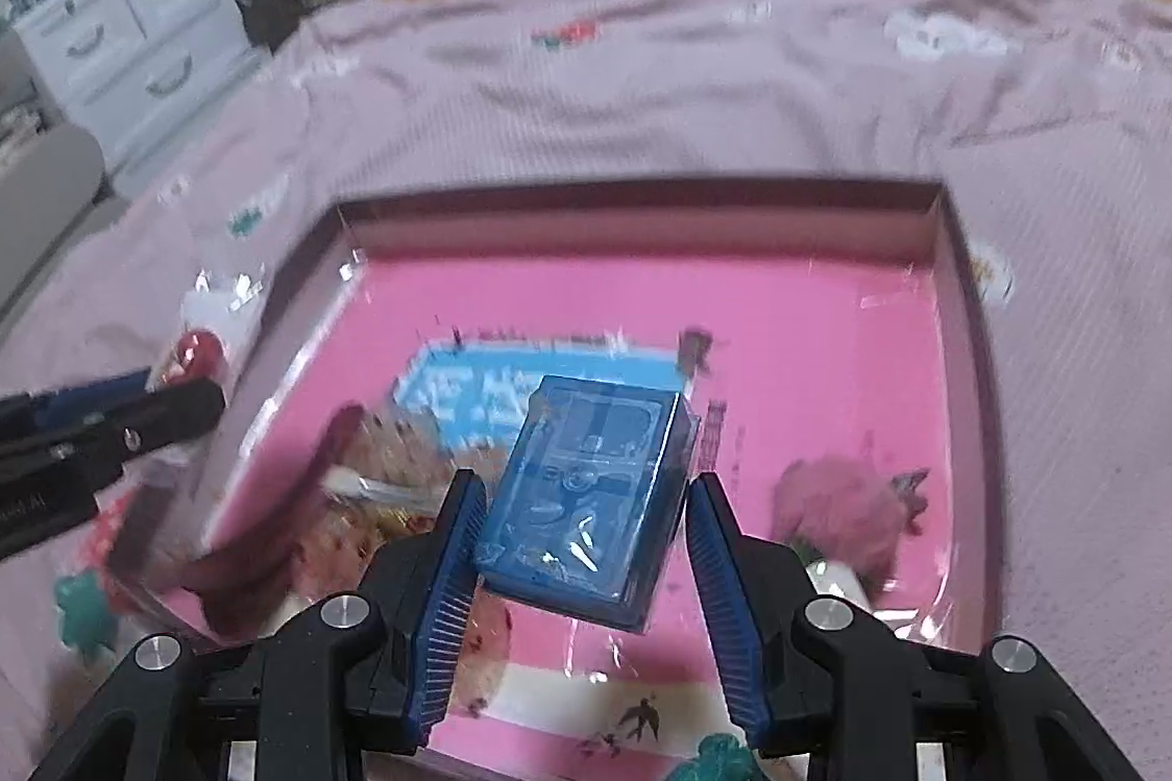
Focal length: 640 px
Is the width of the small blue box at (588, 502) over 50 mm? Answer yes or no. no
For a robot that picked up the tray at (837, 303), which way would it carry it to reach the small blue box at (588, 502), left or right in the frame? left
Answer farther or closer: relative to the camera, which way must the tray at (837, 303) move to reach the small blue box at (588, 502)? closer
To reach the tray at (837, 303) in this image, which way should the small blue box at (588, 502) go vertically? up
